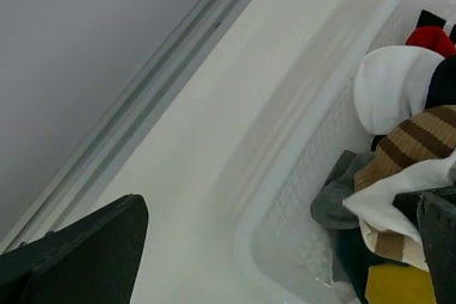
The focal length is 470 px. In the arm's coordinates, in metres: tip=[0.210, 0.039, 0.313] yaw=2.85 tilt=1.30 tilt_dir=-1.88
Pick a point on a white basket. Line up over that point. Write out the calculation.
White basket: at (283, 247)
Spot straight below the gripper: (267, 289)
Error right in the picture ~ 0.016 m
Error up in the picture ~ 0.048 m
Picture right, in the arm's axes = (cos(yaw), sin(yaw)) = (cos(2.85), sin(2.85)) = (-0.958, 0.287)
Picture up, in the arm's axes = (-sin(yaw), cos(yaw)) = (-0.287, -0.958)
Move = error right * picture right + error up * picture up = 0.016 * (-0.958, 0.287) + 0.048 * (-0.287, -0.958) = (-0.029, -0.041) m
Target = tip + move = (0.210, 0.039) + (-0.029, -0.041) = (0.181, -0.002) m
Length of the move = sqrt((-0.029)**2 + (-0.041)**2) = 0.050 m
Already lined up (within 0.02 m)? 0.050 >= 0.02, so no
